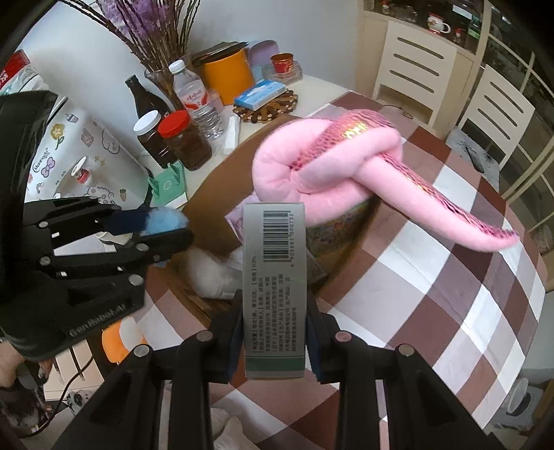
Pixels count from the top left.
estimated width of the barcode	1.4 cm
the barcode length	2.6 cm
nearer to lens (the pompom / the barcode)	The barcode
